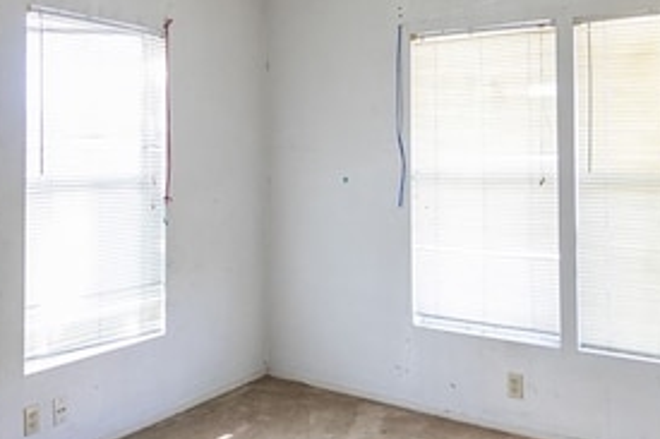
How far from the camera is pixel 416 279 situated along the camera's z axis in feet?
12.8

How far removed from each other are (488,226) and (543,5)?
3.63ft

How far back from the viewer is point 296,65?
4134mm

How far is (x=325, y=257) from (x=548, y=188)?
4.42ft

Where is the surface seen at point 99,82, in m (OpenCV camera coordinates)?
(-1.08, -0.65, 3.26)

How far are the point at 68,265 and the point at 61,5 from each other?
115 centimetres

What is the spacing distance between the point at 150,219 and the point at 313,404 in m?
1.33

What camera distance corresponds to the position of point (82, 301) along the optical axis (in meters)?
3.28

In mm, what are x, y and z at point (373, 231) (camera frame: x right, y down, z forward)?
(232, 51, 3977)

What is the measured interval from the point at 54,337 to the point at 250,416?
112 cm

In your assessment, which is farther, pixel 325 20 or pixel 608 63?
pixel 325 20

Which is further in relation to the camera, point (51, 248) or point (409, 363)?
point (409, 363)

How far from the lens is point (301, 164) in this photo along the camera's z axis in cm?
420

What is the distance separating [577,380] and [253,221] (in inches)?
76.2

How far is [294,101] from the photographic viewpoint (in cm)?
417

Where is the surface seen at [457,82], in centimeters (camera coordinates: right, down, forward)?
(65, -71, 364)

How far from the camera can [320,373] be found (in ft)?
13.9

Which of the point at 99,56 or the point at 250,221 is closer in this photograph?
the point at 99,56

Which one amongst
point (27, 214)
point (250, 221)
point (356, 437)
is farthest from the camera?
point (250, 221)

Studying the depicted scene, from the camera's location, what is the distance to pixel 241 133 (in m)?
4.12

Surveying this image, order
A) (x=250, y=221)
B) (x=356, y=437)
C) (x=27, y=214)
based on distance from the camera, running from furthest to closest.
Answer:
(x=250, y=221), (x=356, y=437), (x=27, y=214)

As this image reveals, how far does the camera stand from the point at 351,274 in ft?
13.4

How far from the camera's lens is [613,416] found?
11.0ft
